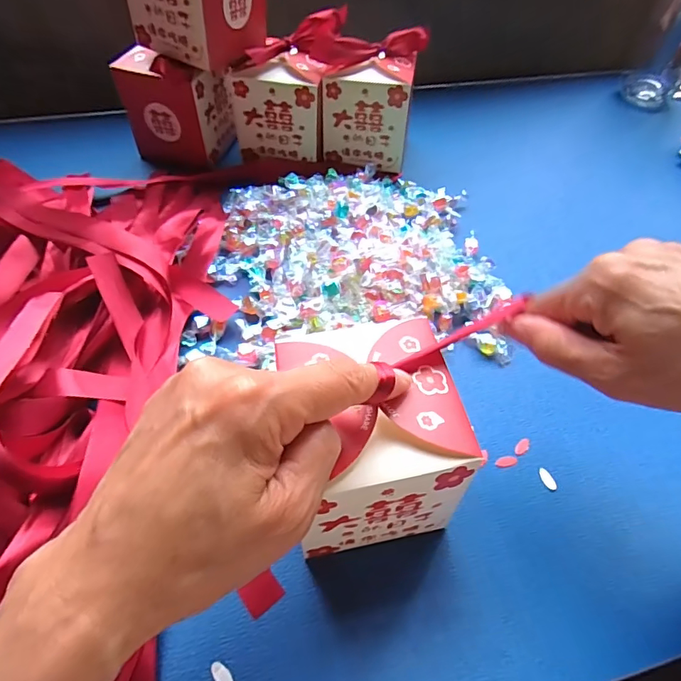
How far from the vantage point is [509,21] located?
0.613 meters

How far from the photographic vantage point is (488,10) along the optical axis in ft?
1.971

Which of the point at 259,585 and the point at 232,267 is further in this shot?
the point at 232,267

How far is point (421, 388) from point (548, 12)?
0.646m

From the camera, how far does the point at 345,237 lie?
350 millimetres

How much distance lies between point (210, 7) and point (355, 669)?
450 mm

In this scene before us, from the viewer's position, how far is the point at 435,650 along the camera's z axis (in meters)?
0.214

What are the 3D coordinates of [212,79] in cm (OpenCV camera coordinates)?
(-12.0, -24.5, 43.1)

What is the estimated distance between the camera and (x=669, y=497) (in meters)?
0.264

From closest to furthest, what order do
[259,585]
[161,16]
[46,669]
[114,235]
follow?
1. [46,669]
2. [259,585]
3. [114,235]
4. [161,16]

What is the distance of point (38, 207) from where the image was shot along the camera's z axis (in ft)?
1.242

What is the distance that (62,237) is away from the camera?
1.142 feet

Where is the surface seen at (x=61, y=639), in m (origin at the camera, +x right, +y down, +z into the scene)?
(-0.076, 0.082, 0.126)

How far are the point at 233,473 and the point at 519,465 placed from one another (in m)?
0.204

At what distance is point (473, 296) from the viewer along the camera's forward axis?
34.2 centimetres

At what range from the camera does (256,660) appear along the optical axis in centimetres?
21.1

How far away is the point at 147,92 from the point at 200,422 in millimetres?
397

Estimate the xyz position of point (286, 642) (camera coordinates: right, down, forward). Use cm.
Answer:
(-2.6, 14.2, 21.6)

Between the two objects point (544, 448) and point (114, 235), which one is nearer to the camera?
point (544, 448)

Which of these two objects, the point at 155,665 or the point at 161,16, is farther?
the point at 161,16

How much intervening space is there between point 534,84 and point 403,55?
316 mm

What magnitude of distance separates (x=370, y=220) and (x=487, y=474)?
20.9 centimetres

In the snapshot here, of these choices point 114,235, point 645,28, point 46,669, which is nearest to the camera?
point 46,669
